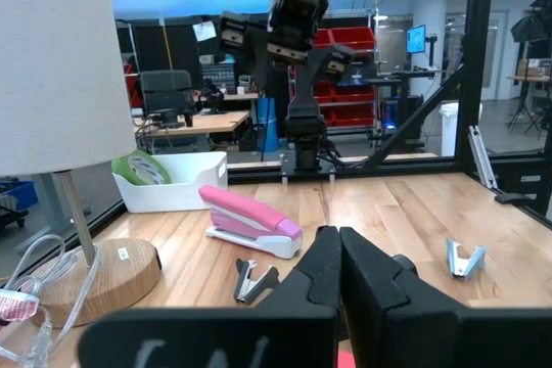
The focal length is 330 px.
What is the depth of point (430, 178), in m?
0.745
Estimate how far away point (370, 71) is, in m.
4.746
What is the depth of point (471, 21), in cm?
66.1
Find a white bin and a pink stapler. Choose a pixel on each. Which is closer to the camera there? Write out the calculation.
White bin: at (140, 199), depth ~ 62.0 cm
Pink stapler: at (251, 225), depth ~ 47.3 cm
Depths: 47.3 < 62.0
Answer: pink stapler
